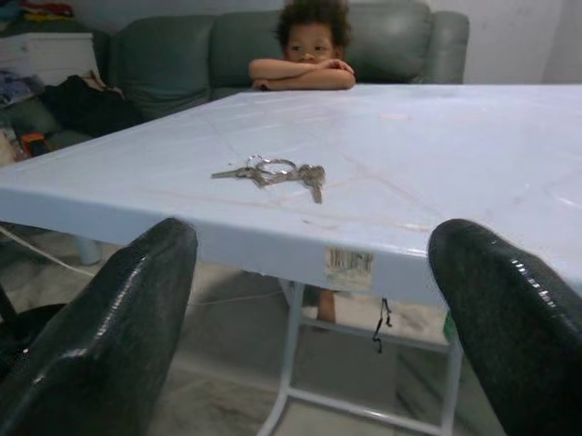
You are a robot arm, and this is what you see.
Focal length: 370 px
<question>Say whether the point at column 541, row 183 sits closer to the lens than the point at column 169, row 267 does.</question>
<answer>no</answer>
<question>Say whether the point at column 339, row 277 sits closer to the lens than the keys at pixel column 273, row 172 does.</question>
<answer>yes</answer>
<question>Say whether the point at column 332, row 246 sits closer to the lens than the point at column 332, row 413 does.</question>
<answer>yes</answer>
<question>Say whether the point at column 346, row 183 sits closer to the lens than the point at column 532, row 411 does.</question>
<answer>no</answer>
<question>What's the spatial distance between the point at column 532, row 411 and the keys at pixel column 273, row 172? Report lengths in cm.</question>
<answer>About 30.9 cm apart.</answer>
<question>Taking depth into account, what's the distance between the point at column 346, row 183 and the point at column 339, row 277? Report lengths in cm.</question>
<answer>My estimate is 11.2 cm.</answer>
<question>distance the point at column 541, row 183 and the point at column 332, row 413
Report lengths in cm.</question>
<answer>I'd say 76.1 cm.</answer>
